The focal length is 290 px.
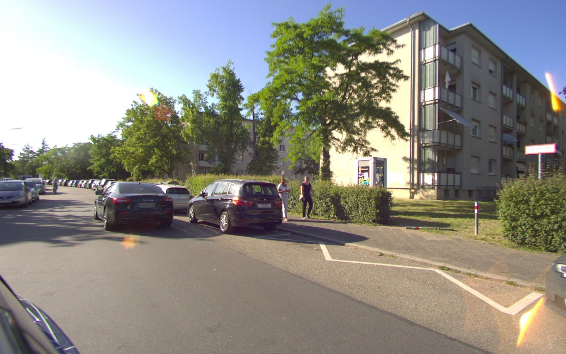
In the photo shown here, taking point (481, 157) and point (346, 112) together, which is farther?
point (481, 157)

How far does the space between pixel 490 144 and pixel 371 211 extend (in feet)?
63.6

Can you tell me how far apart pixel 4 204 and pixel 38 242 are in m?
11.8

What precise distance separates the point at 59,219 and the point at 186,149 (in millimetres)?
44291

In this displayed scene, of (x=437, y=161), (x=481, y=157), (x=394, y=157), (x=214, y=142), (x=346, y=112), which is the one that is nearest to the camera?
(x=346, y=112)

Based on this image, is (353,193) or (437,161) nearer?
(353,193)

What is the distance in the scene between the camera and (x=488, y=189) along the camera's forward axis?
1980 cm

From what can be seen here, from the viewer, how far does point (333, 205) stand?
11773 millimetres

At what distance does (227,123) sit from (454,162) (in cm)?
3082

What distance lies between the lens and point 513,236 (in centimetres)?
709

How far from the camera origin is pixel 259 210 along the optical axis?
8.47m

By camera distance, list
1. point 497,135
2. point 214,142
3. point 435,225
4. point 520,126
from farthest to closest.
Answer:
point 214,142, point 520,126, point 497,135, point 435,225

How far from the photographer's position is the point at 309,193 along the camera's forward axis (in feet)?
39.0

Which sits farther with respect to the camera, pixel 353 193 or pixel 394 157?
pixel 394 157

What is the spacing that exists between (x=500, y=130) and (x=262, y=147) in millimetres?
26399

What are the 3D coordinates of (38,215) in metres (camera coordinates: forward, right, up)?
(12.97, -10.61, -1.69)

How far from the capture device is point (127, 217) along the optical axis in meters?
7.36

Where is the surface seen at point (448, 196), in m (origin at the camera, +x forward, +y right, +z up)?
(19.45, 11.21, -1.29)

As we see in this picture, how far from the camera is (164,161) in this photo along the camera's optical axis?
4810cm

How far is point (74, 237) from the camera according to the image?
780cm

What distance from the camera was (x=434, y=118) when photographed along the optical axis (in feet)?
60.9

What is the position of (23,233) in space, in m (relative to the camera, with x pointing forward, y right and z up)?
(8.41, -7.30, -1.60)

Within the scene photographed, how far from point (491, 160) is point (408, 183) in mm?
10244
